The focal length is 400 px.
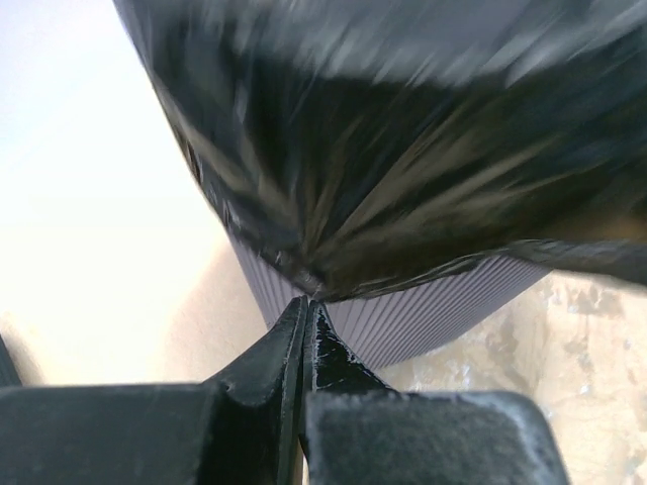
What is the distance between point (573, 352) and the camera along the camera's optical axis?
355 mm

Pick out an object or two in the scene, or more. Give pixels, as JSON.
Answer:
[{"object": "ribbed grey wall", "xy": [425, 313]}, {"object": "bag", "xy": [404, 152]}]

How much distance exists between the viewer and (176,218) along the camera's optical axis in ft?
1.322

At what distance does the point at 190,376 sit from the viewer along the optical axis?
0.322 meters

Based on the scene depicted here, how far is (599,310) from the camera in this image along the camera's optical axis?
380 millimetres

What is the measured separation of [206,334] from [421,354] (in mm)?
185

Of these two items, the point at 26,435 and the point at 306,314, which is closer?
the point at 26,435

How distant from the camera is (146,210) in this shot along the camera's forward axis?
0.406 meters

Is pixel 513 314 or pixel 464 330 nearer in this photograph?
pixel 464 330

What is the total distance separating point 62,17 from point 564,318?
2.061 ft

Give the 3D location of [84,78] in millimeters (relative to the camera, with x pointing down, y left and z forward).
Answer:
(-212, 312, 494)

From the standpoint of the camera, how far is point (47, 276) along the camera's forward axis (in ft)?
1.182

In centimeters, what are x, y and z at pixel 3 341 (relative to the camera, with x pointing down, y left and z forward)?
(8.0, 27.4, 32.7)

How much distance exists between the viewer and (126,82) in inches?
20.20

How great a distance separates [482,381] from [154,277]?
30.9 centimetres

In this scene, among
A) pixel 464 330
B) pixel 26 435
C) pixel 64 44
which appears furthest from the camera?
pixel 64 44

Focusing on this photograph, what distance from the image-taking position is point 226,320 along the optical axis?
1.145 ft

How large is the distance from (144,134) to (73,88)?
119 mm
